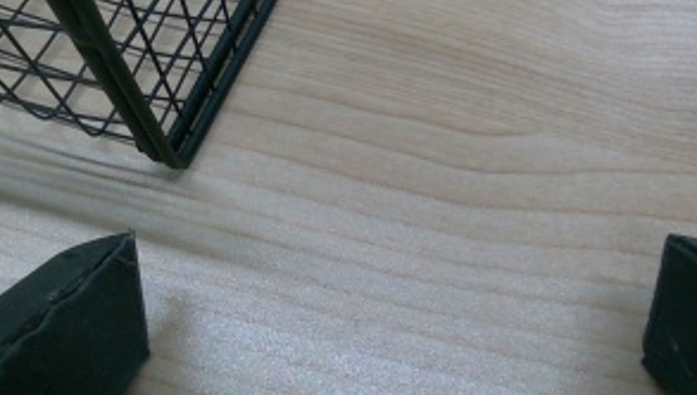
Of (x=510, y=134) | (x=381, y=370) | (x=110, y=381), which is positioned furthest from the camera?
(x=510, y=134)

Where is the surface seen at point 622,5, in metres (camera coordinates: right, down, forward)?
(0.072, -0.050, 0.137)

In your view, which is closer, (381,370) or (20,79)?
(381,370)

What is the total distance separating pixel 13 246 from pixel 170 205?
32 millimetres

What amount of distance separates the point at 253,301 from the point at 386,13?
3.25 inches

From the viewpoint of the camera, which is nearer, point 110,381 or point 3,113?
point 110,381

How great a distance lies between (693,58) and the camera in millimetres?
128

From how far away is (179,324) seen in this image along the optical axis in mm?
97

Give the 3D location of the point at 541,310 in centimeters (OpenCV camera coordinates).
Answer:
(3.7, 2.2, 9.7)

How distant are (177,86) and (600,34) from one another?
0.348 feet

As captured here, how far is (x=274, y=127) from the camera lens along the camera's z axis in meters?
0.119

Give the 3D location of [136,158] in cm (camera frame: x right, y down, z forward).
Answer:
(-4.7, -0.9, 11.5)

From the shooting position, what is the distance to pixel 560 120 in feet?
0.391

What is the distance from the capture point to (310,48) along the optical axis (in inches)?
5.13

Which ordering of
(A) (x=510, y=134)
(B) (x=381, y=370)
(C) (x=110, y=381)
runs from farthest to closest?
(A) (x=510, y=134) → (B) (x=381, y=370) → (C) (x=110, y=381)

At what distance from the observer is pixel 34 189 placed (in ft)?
0.365

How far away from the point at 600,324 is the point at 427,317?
0.033 m

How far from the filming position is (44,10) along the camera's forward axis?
0.445 ft

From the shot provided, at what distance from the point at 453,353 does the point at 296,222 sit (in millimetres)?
40

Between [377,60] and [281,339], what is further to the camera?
[377,60]

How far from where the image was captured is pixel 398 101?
0.401 feet

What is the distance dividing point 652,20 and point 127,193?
5.35 inches

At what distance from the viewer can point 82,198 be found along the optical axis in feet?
0.360
